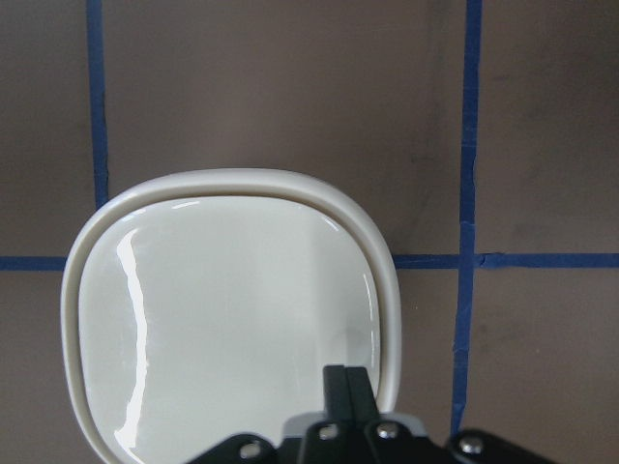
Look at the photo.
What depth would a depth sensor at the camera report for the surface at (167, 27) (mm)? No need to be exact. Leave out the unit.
283
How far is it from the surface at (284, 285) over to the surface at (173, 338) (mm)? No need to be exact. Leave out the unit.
48
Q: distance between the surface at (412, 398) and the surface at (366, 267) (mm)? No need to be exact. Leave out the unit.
189
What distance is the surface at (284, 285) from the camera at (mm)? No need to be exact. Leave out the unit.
168
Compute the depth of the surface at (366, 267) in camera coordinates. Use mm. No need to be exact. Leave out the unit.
165
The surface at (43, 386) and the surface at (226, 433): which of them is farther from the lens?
surface at (43, 386)
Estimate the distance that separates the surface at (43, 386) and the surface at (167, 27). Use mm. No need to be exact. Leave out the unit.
261
